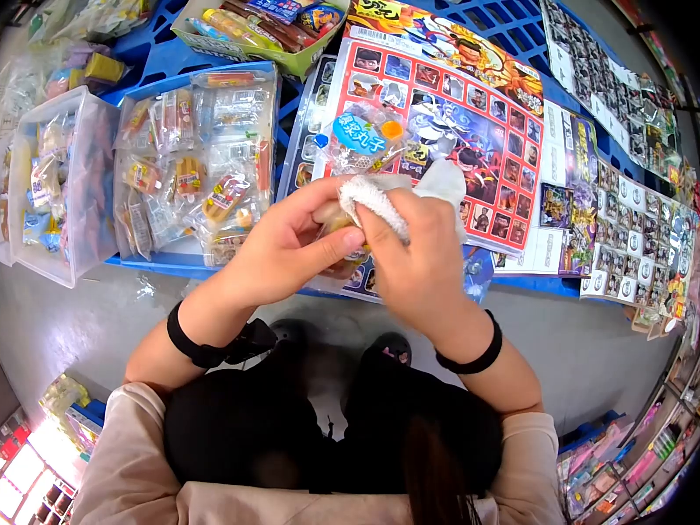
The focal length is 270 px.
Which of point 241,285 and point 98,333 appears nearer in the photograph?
point 241,285

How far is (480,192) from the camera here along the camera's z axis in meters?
0.338

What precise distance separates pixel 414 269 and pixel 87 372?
3.859 feet

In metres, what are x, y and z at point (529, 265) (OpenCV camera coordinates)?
(0.335, 0.003, 0.420)

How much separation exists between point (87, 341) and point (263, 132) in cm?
90.6

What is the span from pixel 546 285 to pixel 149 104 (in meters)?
0.768

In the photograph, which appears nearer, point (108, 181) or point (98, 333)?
point (108, 181)

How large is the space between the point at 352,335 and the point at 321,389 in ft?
0.606

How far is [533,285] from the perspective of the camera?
0.436m

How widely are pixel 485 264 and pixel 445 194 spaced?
0.520ft

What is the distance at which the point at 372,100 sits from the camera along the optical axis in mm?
288

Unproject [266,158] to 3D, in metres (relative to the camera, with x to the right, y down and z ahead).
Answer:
(-0.099, -0.127, 0.298)

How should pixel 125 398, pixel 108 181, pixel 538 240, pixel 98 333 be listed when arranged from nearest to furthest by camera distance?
1. pixel 125 398
2. pixel 108 181
3. pixel 538 240
4. pixel 98 333

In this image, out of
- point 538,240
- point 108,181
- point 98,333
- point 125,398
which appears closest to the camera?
point 125,398

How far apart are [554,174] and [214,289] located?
0.558 meters

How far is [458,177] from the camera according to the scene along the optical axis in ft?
1.026

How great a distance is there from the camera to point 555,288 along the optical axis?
44.2cm

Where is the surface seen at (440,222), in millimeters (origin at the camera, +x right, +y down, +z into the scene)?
(60, -26, 169)

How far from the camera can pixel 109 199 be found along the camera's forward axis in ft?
0.975

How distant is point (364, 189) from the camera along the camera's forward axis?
170 millimetres

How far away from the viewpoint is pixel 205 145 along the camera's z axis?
12.65 inches

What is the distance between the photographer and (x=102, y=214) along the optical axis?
0.290 meters
